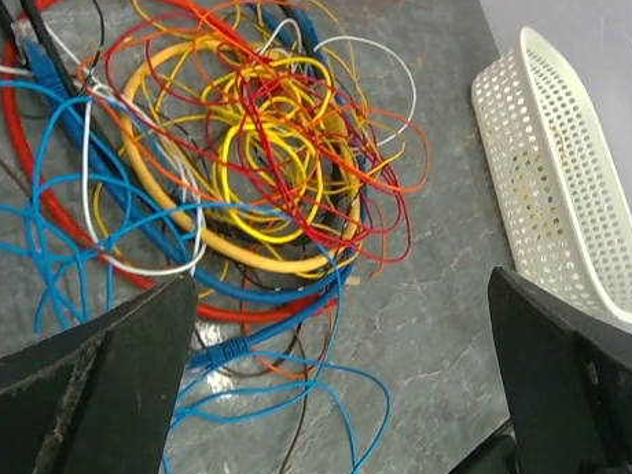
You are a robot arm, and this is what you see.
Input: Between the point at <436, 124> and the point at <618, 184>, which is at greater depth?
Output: point at <618, 184>
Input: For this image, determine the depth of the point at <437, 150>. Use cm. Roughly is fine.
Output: 54
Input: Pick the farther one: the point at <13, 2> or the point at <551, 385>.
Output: point at <13, 2>
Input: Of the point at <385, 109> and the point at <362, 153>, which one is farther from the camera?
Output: point at <385, 109>
